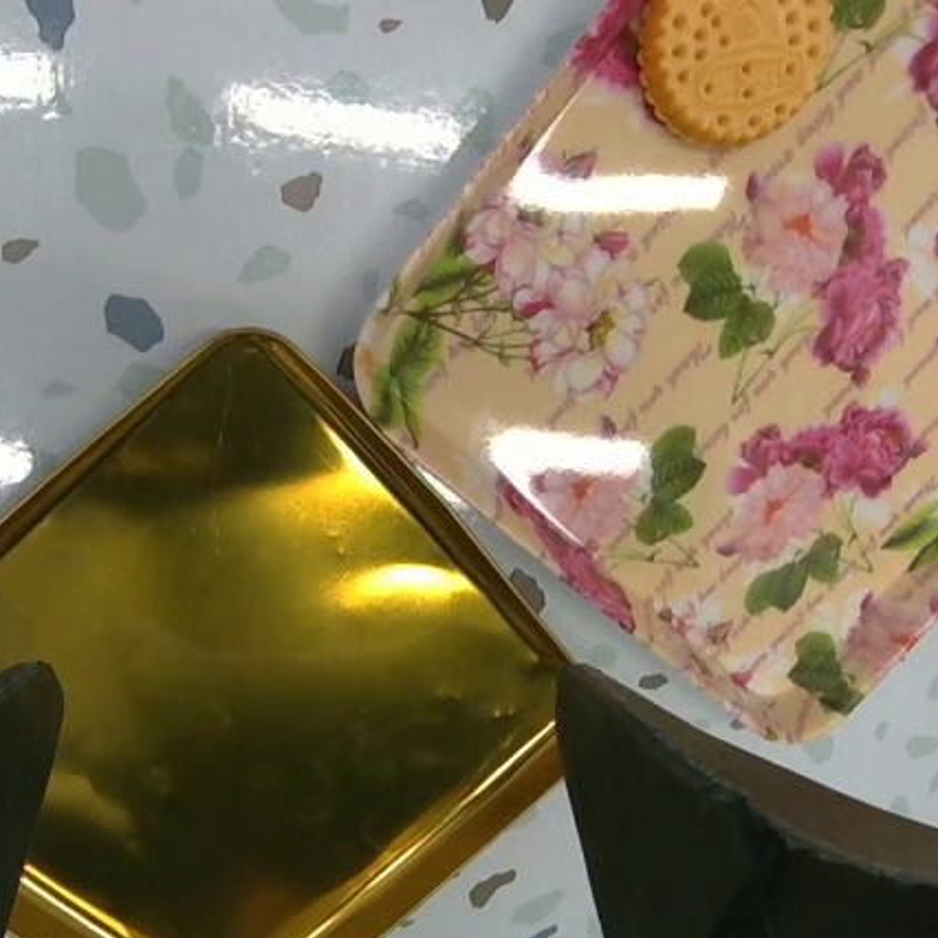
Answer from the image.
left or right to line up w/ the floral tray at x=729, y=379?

Right.

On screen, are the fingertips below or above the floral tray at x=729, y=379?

Below.

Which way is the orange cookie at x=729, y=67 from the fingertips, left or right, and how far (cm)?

Right by 10.2 centimetres.

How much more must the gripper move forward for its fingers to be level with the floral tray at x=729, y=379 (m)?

0.117 metres.

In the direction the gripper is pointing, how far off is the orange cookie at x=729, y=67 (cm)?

14.2 centimetres.

